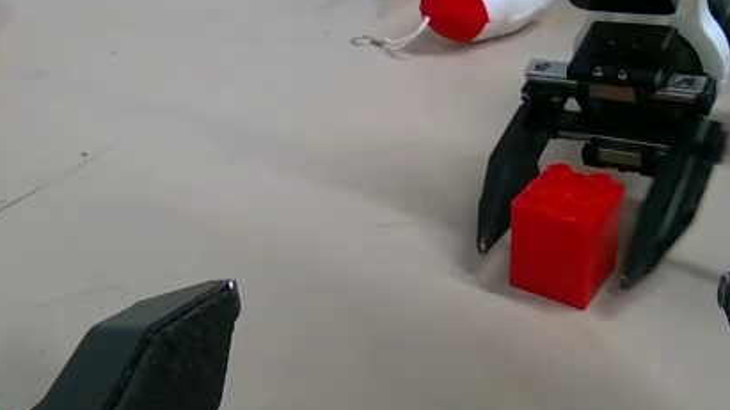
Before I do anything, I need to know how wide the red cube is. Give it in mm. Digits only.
40
